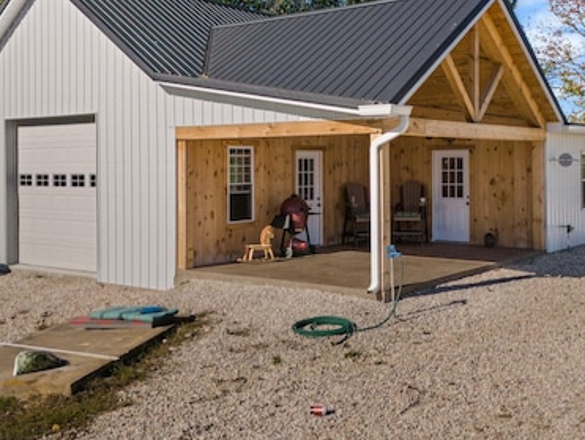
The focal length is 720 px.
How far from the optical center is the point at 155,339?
306 inches

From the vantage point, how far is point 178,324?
852cm

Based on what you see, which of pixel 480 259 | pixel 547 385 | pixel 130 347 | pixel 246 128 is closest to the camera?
pixel 547 385

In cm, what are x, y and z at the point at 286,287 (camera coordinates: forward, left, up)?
(1000, 8, -92)

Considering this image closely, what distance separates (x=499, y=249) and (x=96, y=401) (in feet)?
30.1

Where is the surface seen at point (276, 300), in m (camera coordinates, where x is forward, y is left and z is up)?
(9.40, 0.19, -1.03)

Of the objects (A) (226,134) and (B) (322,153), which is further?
(B) (322,153)

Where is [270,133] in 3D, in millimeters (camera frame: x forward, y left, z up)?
(9691, 294, 1178)

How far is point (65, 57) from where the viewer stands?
12164mm

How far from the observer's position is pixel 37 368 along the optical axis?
21.8 ft

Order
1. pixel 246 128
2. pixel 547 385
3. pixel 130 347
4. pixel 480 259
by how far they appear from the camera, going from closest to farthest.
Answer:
pixel 547 385 < pixel 130 347 < pixel 246 128 < pixel 480 259

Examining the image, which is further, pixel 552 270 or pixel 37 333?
pixel 552 270

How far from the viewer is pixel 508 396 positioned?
566 cm

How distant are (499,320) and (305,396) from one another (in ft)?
10.4

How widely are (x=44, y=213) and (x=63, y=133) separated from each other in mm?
1511

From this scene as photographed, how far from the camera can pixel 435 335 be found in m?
7.59

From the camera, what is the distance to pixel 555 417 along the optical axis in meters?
5.19

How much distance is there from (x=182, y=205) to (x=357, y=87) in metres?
3.36

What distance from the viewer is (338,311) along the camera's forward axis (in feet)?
28.4

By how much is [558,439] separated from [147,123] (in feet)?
26.2

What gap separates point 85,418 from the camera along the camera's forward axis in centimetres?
571

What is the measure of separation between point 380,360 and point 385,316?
1.57 m
